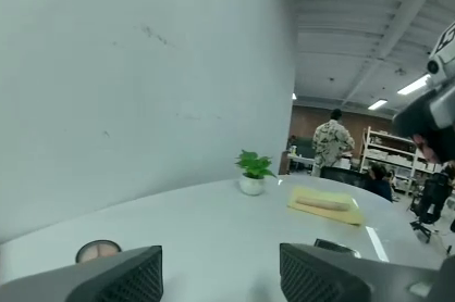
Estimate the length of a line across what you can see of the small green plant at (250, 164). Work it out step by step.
Real size ≈ 7.8 cm
Opposite edges: (237, 160), (270, 171)
Size in pixels = √((270 - 237)² + (171 - 160)²) = 35 px
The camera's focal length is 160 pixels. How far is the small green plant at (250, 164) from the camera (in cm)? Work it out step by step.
Depth = focal length × real size / size in pixels = 160 × 7.8 / 35 = 35.7 cm
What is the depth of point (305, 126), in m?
4.864
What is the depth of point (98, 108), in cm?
20.1
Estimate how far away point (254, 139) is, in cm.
83.4
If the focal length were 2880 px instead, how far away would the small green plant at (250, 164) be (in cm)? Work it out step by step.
Depth = focal length × real size / size in pixels = 2880 × 7.8 / 35 = 641.8 cm
